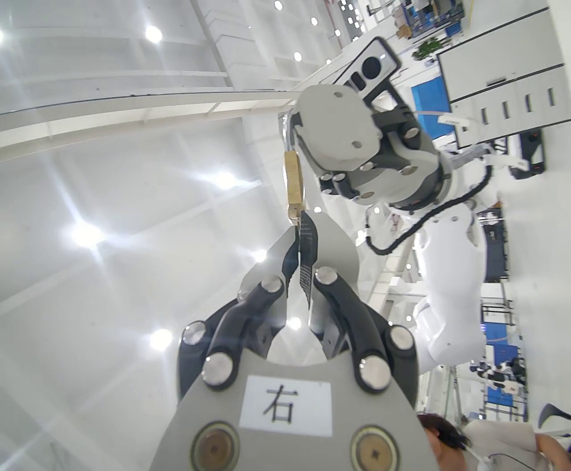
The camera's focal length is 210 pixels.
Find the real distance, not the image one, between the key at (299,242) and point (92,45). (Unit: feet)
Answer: roughly 13.0 ft
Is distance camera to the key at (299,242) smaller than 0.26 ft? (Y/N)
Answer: N
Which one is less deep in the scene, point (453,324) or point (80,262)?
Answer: point (453,324)
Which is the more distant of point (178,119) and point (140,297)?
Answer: point (178,119)
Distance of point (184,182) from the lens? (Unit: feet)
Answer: roughly 9.9 ft
